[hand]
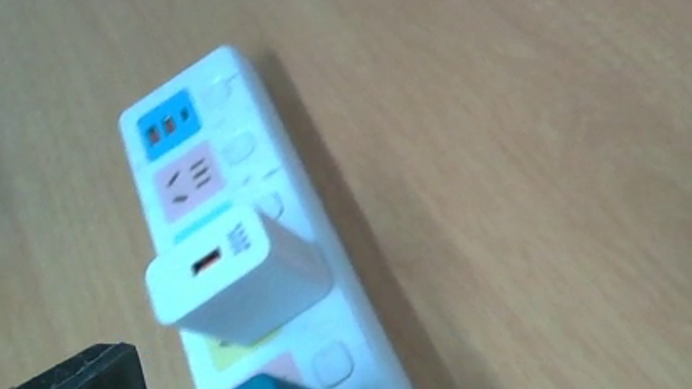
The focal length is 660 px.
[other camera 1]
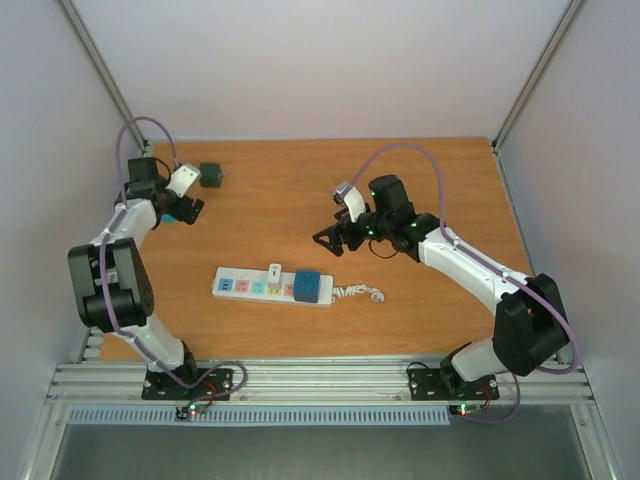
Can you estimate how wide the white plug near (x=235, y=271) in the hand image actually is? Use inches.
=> 2.4
